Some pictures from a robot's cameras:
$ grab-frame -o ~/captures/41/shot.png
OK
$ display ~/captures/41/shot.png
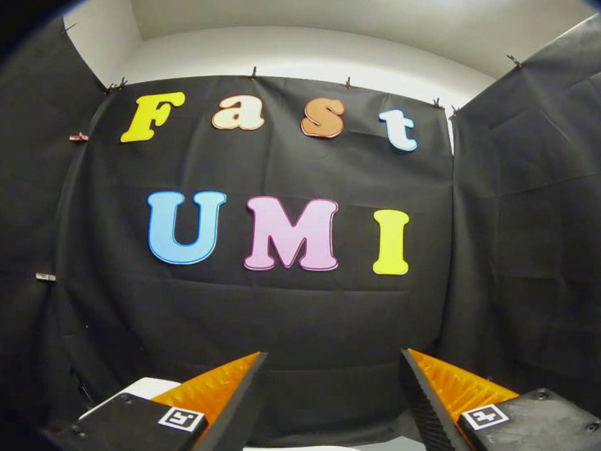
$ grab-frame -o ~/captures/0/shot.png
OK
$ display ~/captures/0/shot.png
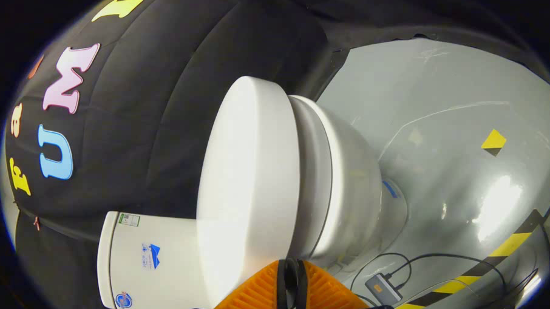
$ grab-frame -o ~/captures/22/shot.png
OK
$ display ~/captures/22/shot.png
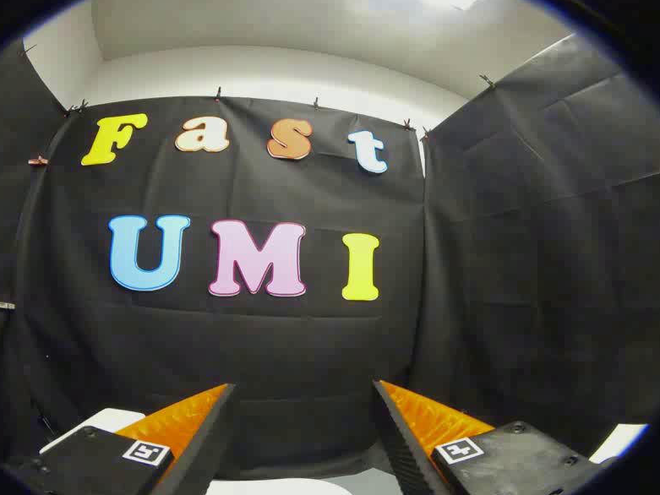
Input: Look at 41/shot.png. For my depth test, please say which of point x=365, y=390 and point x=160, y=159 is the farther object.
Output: Point x=160, y=159
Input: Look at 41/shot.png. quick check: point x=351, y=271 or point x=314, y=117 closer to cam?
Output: Point x=351, y=271
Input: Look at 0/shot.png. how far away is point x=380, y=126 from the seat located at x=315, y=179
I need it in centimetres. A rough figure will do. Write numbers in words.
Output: Fifty-two centimetres
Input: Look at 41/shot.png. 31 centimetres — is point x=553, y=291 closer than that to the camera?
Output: No
